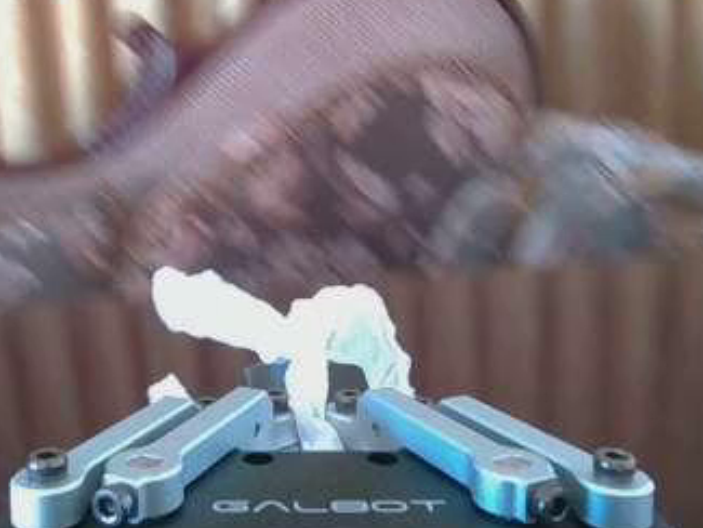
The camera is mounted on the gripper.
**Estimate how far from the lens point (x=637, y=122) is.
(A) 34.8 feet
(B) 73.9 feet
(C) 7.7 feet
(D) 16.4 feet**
(C)

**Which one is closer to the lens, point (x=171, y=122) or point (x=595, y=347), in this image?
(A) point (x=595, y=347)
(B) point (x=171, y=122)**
(A)

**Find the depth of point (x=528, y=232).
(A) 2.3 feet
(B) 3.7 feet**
(B)

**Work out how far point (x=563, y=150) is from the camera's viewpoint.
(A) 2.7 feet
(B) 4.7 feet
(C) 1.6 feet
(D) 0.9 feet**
(B)

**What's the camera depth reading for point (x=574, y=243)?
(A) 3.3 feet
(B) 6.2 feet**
(A)

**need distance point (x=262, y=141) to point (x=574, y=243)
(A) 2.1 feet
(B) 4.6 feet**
(A)

